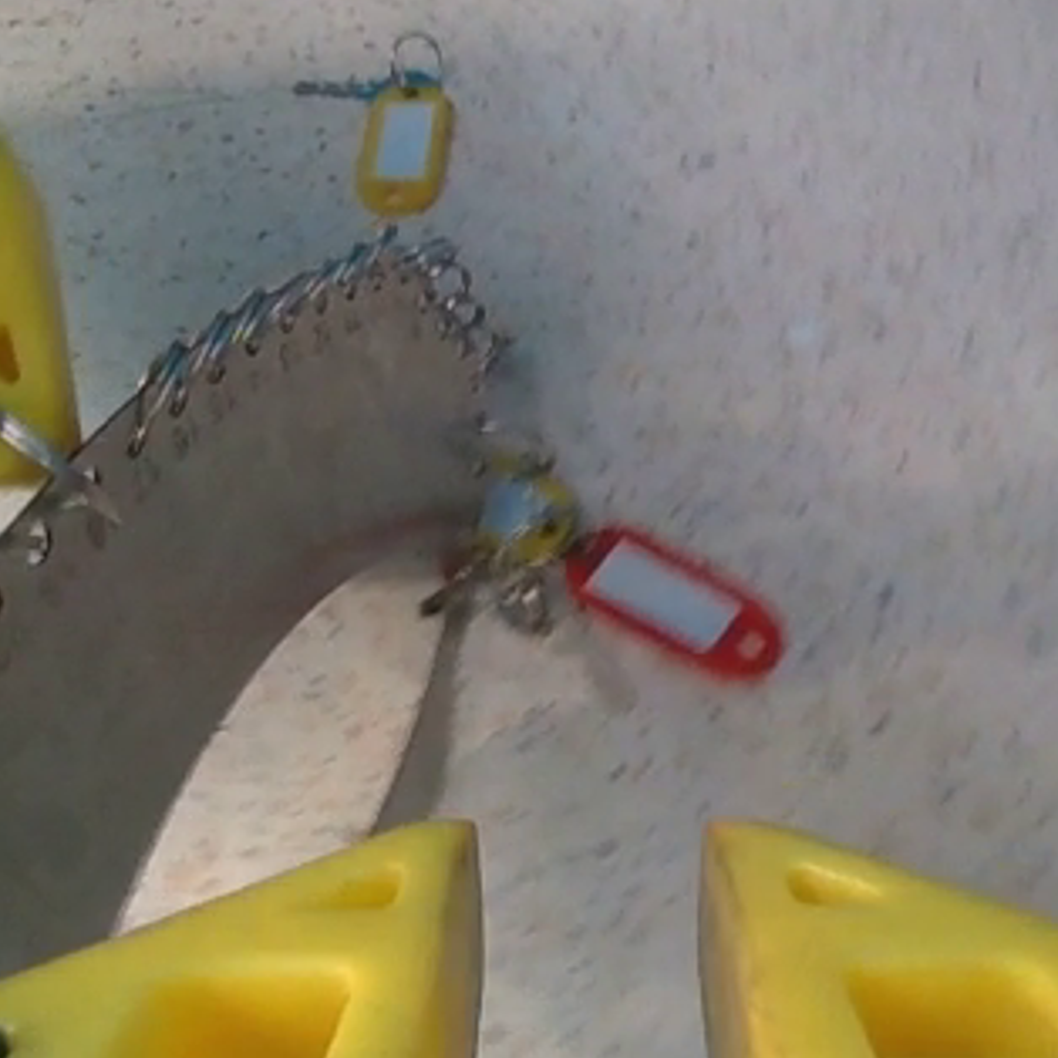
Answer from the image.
Which should a helper touch first if told to work through the objects from right to left in this photo, the red tag @ 638,584 or the yellow tag @ 412,116? Answer: the red tag
Is the yellow tag @ 412,116 the wrong answer to 'which is more to the right in this image, the yellow tag @ 412,116 or the red tag @ 638,584?' Answer: yes
